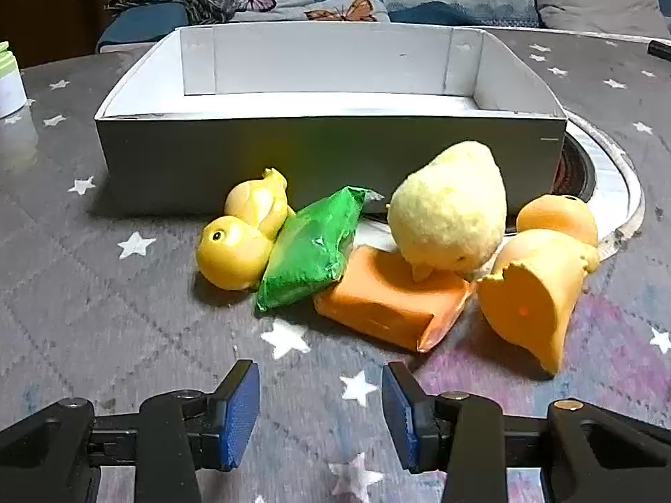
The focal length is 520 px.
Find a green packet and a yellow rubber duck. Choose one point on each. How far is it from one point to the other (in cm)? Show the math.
Green packet: pixel (311, 252), depth ≈ 24.6 cm
Yellow rubber duck: pixel (241, 238), depth ≈ 25.7 cm
Difference across the image ≈ 3.5 cm
Depth difference = 25.7 − 24.6 = 1.1 cm
Straight-line distance = √(difference across the image² + depth difference²) = √(3.5² + 1.1²) = 3.7 cm
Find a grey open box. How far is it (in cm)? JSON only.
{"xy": [318, 147], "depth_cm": 29.0}
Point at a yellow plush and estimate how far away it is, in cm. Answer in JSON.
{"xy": [447, 210], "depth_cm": 21.5}
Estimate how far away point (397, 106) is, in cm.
44.5
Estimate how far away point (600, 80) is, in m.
0.522
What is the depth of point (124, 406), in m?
0.216
